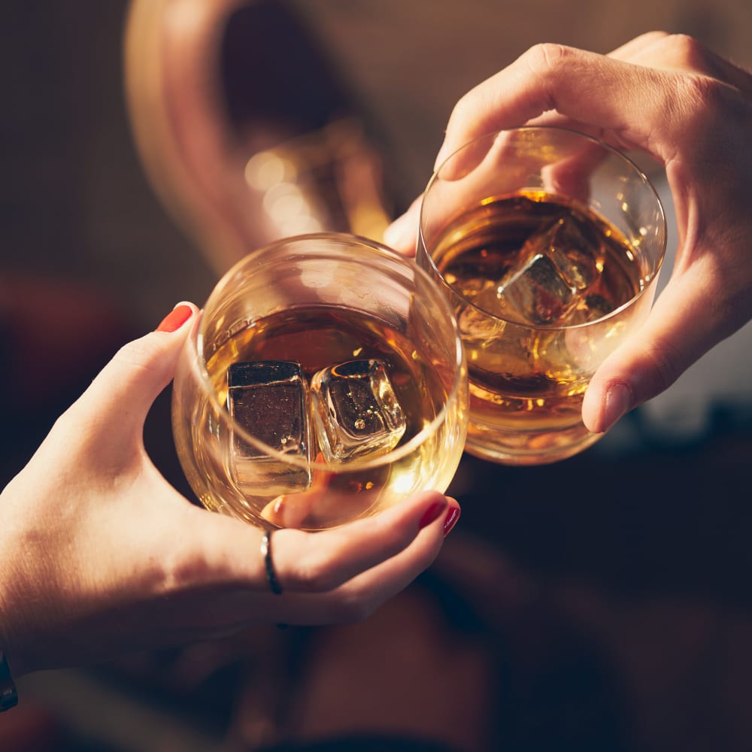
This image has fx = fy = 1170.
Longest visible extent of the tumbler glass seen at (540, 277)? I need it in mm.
106

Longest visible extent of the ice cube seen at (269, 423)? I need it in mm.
38

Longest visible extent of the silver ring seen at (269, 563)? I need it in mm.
17

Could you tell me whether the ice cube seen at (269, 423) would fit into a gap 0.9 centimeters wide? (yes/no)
no

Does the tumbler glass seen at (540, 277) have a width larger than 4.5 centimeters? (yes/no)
yes

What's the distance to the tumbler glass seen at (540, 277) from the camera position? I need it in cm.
36

